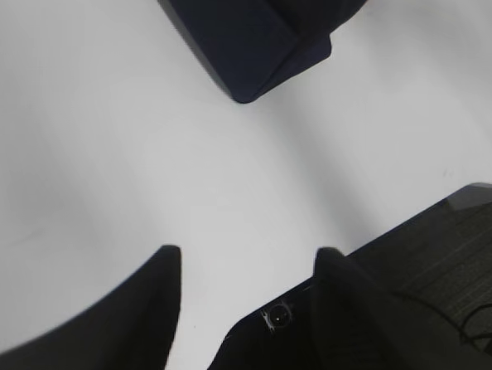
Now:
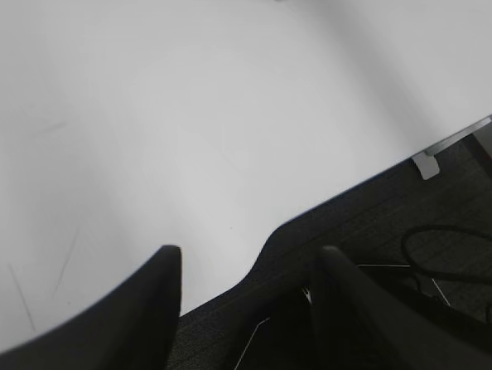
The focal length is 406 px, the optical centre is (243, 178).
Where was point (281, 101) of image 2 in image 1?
[241, 202]
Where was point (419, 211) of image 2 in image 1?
hidden
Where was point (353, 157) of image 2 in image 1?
[301, 254]
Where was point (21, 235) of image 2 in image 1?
[7, 338]
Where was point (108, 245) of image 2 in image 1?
hidden
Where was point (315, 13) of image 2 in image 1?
[273, 117]
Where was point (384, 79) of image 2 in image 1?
[330, 181]
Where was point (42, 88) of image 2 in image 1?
[22, 193]
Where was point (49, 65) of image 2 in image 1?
[28, 170]
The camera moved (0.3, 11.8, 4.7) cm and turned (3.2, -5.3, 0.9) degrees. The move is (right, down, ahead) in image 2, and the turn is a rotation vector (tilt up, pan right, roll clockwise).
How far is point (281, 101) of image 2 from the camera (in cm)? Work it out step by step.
Same point in image 1: (241, 202)
Lens distortion: small
Without the rotation = (241, 202) rotated by (-3.2, 5.3, -0.9) degrees = (279, 225)
Shift in y = 225 - 101 = 124 px
Pixels from centre = 225 - 178 = 47 px
Depth = (focal length * move down - pixels from centre * move ahead) / shift = (406 * 11.8 - 47 * 4.7) / 124 = (4790.8 - 220.9) / 124 = 4569.9 / 124 = 36.9 cm
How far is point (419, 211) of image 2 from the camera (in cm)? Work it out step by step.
Same point in image 1: hidden, so can't triangulate
Estimated depth: about 112.0 cm
